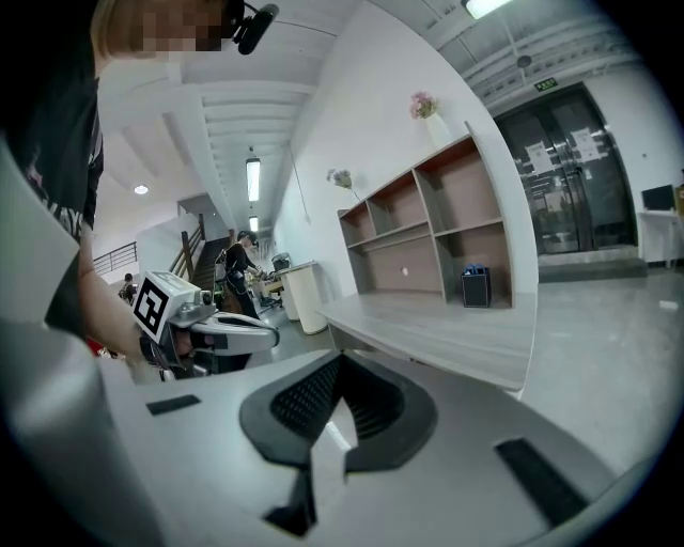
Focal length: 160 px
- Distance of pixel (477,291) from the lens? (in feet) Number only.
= 1.2
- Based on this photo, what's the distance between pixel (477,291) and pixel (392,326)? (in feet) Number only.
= 0.9
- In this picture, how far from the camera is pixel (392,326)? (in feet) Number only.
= 1.5
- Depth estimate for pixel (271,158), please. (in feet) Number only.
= 5.9
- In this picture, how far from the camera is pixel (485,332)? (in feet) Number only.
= 0.9
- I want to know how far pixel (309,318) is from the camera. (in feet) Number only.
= 4.6
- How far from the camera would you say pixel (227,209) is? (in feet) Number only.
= 8.2
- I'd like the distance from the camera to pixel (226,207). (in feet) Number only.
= 7.9
